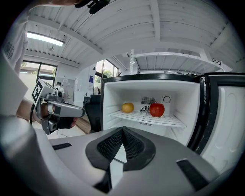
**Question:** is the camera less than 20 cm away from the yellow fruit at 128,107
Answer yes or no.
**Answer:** no

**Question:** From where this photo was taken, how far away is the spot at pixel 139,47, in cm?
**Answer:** About 131.3 cm.

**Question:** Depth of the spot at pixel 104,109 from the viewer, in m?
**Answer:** Approximately 0.267 m.

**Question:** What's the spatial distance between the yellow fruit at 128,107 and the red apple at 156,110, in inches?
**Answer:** About 5.8 in, straight-line.

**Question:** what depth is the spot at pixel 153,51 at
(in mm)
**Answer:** Roughly 2086 mm.

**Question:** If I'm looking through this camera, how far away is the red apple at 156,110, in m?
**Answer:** Estimated at 0.249 m.

